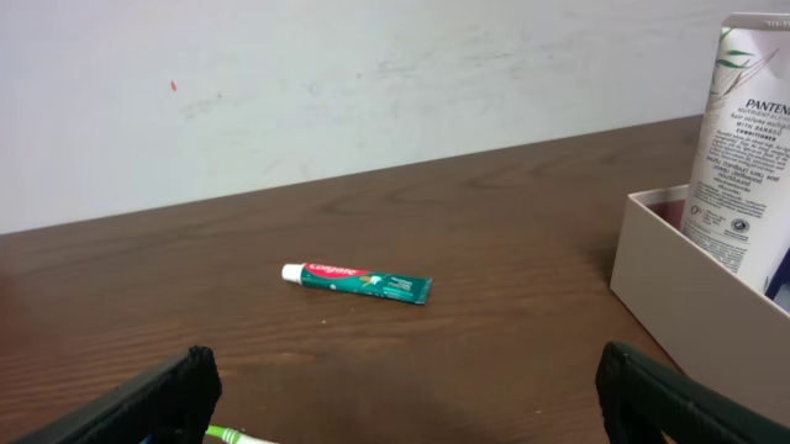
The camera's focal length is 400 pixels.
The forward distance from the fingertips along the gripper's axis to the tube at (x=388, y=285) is 231 mm.
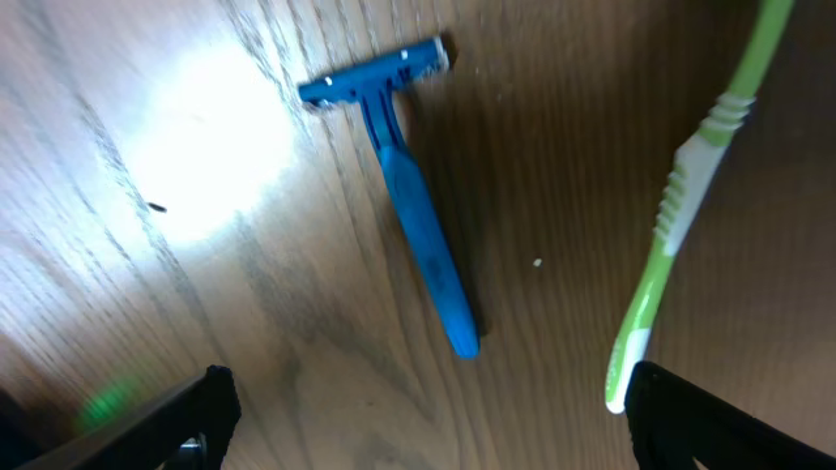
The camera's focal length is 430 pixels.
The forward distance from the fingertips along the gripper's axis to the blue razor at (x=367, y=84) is 51 mm.
